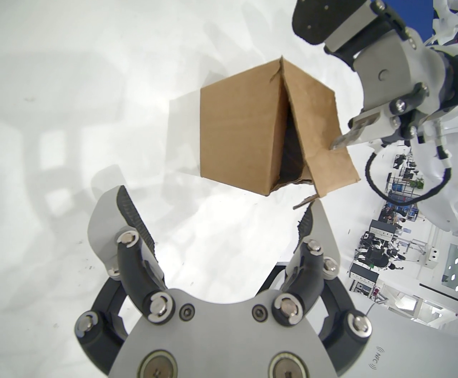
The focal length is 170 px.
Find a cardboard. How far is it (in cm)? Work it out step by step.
Position in the image: (269, 122)
Edge pixels: (248, 70), (283, 185)
Size in the image = √((283 - 248)² + (185 - 70)²) = 120 px
Physical size ≈ 8.0 cm
Depth = focal length · physical size / size in the image = 170 · 8.0 / 120 = 11.3 cm
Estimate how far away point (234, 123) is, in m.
0.125
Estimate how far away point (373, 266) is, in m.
5.110
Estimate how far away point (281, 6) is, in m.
0.180
